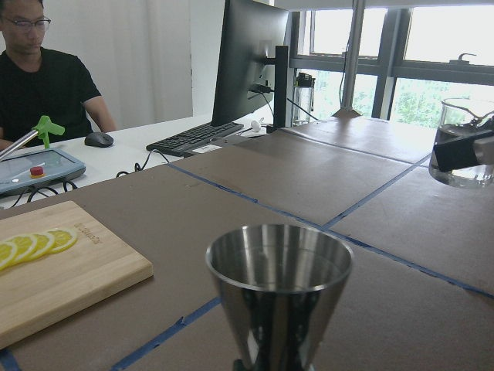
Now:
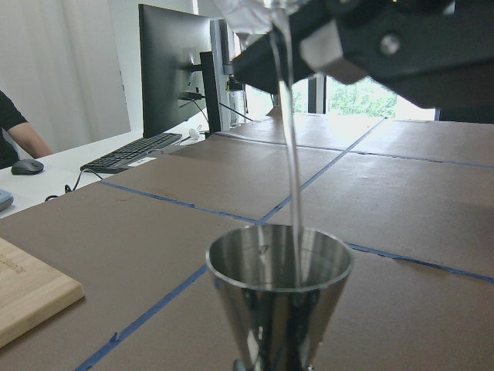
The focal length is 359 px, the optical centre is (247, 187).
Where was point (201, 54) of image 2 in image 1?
[277, 48]
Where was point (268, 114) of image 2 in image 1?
[334, 115]
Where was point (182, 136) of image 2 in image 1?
[244, 126]
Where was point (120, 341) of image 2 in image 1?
[185, 325]
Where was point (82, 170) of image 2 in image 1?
[151, 150]
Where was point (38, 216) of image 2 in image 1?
[111, 191]
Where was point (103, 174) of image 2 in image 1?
[168, 156]
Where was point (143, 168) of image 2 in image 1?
[209, 156]
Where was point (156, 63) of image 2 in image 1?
[233, 54]
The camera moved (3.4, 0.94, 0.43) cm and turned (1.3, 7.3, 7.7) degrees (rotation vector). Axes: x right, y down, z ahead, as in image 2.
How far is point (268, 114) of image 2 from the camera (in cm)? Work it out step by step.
Match in image 1: (334, 115)
Lens distortion: small
Without the rotation = (334, 115) rotated by (-1.3, -7.3, -7.7) degrees = (277, 117)
Parallax in x = 277 − 268 = 9 px, too small to triangulate
Depth by eye ≈ 130.6 cm
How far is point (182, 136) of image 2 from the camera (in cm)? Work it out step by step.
Match in image 1: (244, 126)
Lens distortion: small
Without the rotation = (244, 126) rotated by (-1.3, -7.3, -7.7) degrees = (190, 138)
Parallax in x = 190 − 182 = 8 px, too small to triangulate
Depth by eye ≈ 146.4 cm
